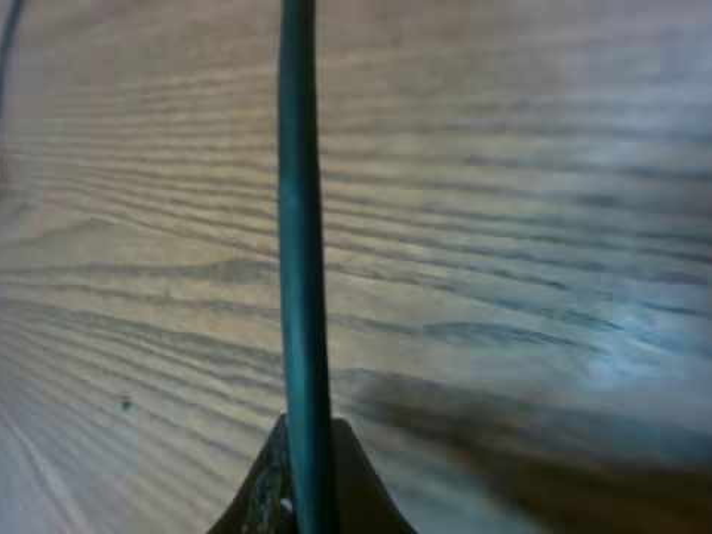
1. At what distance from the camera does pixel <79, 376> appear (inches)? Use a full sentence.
In this image, the depth of pixel <79, 376> is roughly 8.0 in.
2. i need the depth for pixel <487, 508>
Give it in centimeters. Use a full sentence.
The camera sees pixel <487, 508> at a depth of 9.7 cm.
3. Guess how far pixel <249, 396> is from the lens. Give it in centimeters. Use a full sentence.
From where the picture was taken, pixel <249, 396> is about 13.7 cm away.
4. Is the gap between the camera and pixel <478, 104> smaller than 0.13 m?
Yes.
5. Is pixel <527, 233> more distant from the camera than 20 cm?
No.
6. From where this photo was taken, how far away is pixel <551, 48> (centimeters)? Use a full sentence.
In this image, the depth of pixel <551, 48> is roughly 9.1 cm.
